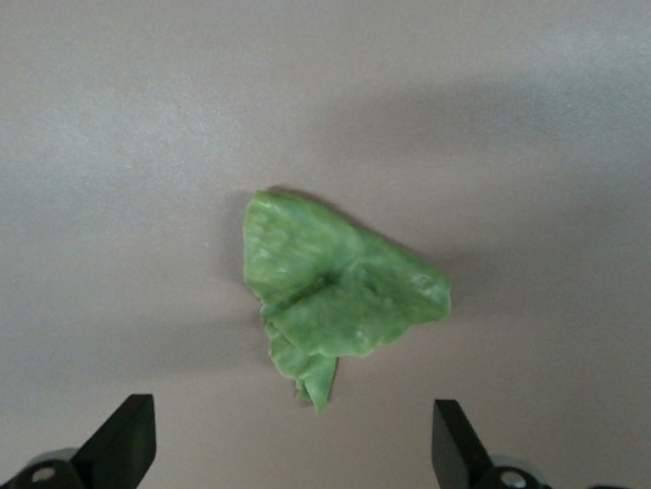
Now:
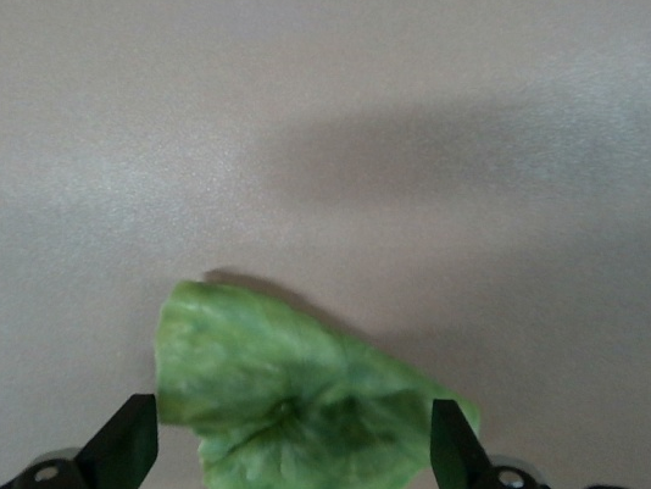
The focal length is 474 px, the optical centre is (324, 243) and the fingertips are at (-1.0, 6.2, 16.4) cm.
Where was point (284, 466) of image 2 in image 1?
[322, 315]
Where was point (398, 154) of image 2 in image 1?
[415, 116]
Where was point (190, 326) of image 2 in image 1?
[265, 217]
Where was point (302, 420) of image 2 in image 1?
[335, 283]
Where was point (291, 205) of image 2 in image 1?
[331, 143]
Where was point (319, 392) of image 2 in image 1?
[346, 264]
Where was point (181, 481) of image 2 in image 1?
[252, 325]
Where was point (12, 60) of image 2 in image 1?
[134, 36]
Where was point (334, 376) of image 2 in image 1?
[357, 254]
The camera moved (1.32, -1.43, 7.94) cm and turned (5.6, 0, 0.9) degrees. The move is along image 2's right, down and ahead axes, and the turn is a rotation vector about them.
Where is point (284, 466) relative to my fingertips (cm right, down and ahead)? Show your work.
Same point in image 1: (322, 315)
Lens distortion: small
Corrected for the turn = (322, 315) rotated by (-5.6, 0, -0.9) degrees = (323, 363)
Disparity in y = 363 - 466 = -103 px
Pixels from centre = 363 - 243 = 120 px
Depth = (focal length · move down - pixels from centre · move ahead) / disparity = (474 · (-1.43) - 120 · 7.94) / (-103) = (-677.82 - 952.8) / (-103) = -1630.62 / (-103) = 15.8 cm
Right of the camera = (x - centre x) · depth / focal length = (284 - 324) · 15.8 / 474 = -1.3 cm
Down from the camera = (y - centre y) · depth / focal length = (466 - 243) · 15.8 / 474 = 7.4 cm
Offset = (right, down, depth) - fingertips = (-1.3, 7.4, 15.8) - (-1.0, 6.2, 16.4) = (-0.3, 1.2, -0.6) cm
Between the fingers? maybe
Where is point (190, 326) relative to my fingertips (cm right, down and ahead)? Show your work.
Same point in image 1: (265, 217)
Lens distortion: small
Corrected for the turn = (265, 217) rotated by (-5.6, 0, -0.9) degrees = (265, 264)
Disparity in x = 265 - 190 = 75 px
Pixels from centre = 265 - 324 = -59 px
Depth = (focal length · move right - pixels from centre · move ahead) / disparity = (474 · 1.32 - (-59) · 7.94) / 75 = (625.68 - (-468.46)) / 75 = 1094.14 / 75 = 14.6 cm
Right of the camera = (x - centre x) · depth / focal length = (190 - 324) · 14.6 / 474 = -4.1 cm
Down from the camera = (y - centre y) · depth / focal length = (326 - 243) · 14.6 / 474 = 2.6 cm
Offset = (right, down, depth) - fingertips = (-4.1, 2.6, 14.6) - (-1.0, 6.2, 16.4) = (-3.1, -3.6, -1.8) cm
Between the fingers? no
